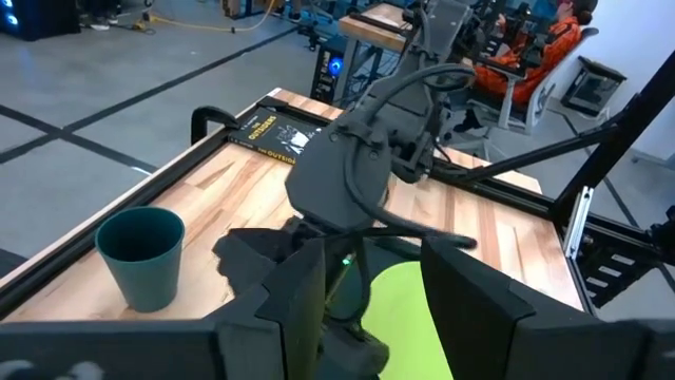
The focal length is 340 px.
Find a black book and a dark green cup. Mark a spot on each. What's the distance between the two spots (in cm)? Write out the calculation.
Black book: pixel (272, 133), depth ≈ 74.0 cm
Dark green cup: pixel (139, 236), depth ≈ 39.0 cm
Offset across the image ≈ 19.8 cm
Depth offset = 74.0 − 39.0 = 35.0 cm
Straight-line distance = √(offset across the image² + depth offset²) = √(19.8² + 35.0²) = 40.2 cm
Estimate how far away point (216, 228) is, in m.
0.521
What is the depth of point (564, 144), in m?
0.668
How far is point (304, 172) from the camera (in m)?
0.218
